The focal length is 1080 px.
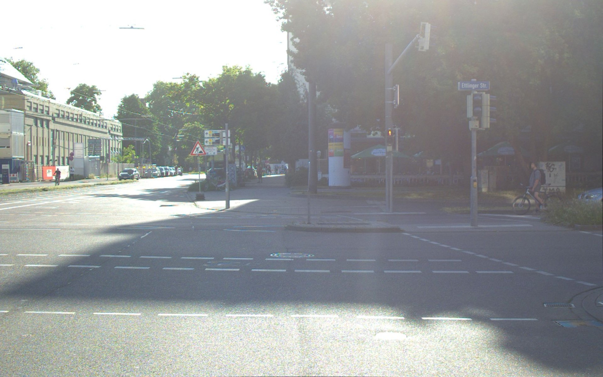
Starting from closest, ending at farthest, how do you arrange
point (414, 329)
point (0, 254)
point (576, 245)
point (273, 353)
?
point (273, 353), point (414, 329), point (0, 254), point (576, 245)

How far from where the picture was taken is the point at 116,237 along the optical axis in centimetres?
2251

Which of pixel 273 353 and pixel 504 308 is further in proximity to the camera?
pixel 504 308

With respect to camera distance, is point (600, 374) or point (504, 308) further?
point (504, 308)

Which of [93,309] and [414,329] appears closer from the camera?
[414,329]

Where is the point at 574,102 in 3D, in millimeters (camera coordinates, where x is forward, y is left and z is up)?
(45598, -11645, 3468)

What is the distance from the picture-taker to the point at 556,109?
46490 mm

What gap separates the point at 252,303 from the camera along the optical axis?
1248cm

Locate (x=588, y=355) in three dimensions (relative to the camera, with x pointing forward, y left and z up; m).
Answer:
(9.52, -2.56, -1.50)

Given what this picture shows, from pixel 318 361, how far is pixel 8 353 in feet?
8.45

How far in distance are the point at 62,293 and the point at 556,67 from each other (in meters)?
32.2

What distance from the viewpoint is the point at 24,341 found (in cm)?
961

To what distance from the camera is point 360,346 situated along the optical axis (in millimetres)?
9710

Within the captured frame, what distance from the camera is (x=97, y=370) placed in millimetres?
8336

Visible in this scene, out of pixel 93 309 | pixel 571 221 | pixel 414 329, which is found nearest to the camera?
pixel 414 329

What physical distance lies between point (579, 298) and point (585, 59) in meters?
30.5

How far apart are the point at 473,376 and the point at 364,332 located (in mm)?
2195

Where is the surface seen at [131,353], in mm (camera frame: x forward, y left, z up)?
(9109, 1419, -1417)

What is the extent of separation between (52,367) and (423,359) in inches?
121

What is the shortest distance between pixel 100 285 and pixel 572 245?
10.4 metres

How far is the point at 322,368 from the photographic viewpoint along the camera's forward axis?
28.2 feet

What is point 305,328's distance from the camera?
1071 cm

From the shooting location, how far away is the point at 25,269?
15878mm
